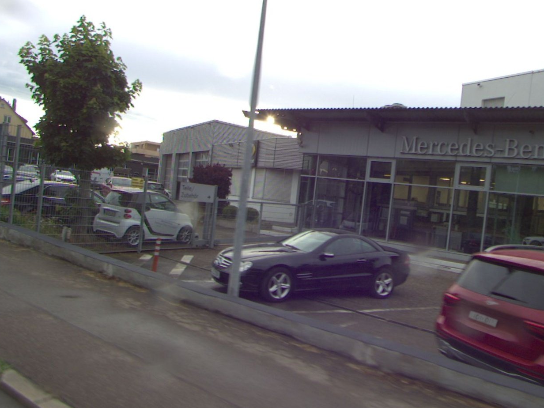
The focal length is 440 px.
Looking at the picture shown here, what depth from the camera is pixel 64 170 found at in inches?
481

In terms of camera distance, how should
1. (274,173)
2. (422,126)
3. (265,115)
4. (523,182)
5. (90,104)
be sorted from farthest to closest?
(274,173), (265,115), (422,126), (523,182), (90,104)

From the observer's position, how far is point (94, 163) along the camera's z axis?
12.3 m

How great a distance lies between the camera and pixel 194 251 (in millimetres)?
13109

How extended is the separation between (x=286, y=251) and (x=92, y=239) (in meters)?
6.33

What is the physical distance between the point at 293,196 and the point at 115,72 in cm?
1453

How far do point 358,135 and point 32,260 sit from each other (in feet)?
43.3

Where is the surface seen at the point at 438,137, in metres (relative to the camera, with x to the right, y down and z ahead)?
(6.18, -2.36, 15.62)

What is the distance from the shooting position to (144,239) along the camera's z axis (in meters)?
12.9

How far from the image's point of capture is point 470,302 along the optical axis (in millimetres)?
4696

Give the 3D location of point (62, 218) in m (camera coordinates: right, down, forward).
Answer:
(-4.68, 0.31, 10.43)

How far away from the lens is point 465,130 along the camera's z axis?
15.1 m

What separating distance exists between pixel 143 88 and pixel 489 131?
36.9 ft

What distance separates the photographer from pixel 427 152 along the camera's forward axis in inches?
620

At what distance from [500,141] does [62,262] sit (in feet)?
44.3

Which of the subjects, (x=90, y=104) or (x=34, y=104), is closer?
(x=90, y=104)

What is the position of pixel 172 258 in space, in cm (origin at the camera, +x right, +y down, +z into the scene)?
(-256, 139, 1174)

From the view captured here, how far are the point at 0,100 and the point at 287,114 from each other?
84902 millimetres

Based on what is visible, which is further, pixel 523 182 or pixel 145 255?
pixel 523 182

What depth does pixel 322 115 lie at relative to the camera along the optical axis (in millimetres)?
17874

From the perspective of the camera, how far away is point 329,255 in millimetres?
8486

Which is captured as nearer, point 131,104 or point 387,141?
point 131,104

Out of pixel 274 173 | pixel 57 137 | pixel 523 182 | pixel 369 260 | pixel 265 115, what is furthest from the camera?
pixel 274 173
